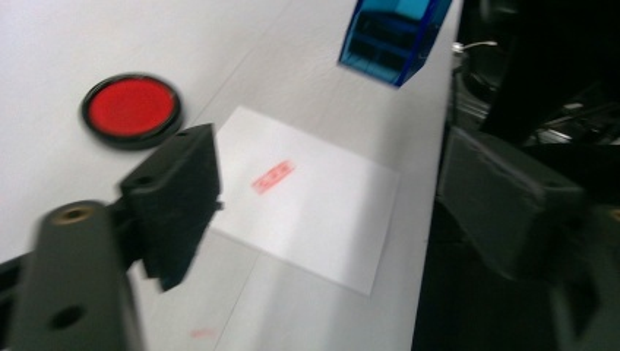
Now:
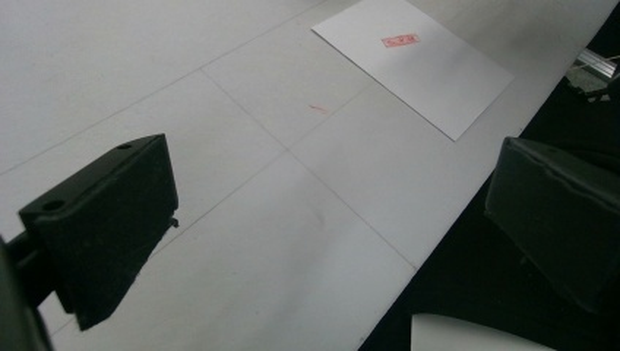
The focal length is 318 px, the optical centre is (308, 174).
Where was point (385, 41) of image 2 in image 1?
[257, 185]
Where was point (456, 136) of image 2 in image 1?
[369, 289]
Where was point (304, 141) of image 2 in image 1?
out of view
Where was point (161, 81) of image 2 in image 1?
out of view
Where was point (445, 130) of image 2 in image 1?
[354, 286]
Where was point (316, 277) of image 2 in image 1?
out of view
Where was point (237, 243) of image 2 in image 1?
out of view
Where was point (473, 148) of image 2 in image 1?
[388, 295]
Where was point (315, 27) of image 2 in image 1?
hidden
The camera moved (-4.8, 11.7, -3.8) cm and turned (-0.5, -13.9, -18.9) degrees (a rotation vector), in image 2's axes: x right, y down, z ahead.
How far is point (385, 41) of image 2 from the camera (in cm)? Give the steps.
Match in image 1: (257, 185)
Lens distortion: small
Without the rotation = (257, 185) rotated by (0.5, 13.9, 18.9) degrees = (333, 178)
Parallax in y = 178 − 41 = 137 px
Pixels from centre = 178 − 174 = 4 px
Depth = (focal length × move down − pixels from centre × move ahead) ÷ parallax = (318 × 11.7 − 4 × (-3.8)) ÷ 137 = (3720.6 − (-15.2)) ÷ 137 = 3735.8 ÷ 137 = 27.3 cm
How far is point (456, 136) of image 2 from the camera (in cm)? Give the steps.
Match in image 1: (369, 289)
Lens distortion: small
Without the rotation = (369, 289) rotated by (0.5, 13.9, 18.9) degrees = (408, 321)
Parallax in y = 321 − 136 = 185 px
Pixels from centre = 321 − 174 = 147 px
Depth = (focal length × move down − pixels from centre × move ahead) ÷ parallax = (318 × 11.7 − 147 × (-3.8)) ÷ 185 = (3720.6 − (-558.6)) ÷ 185 = 4279.2 ÷ 185 = 23.1 cm
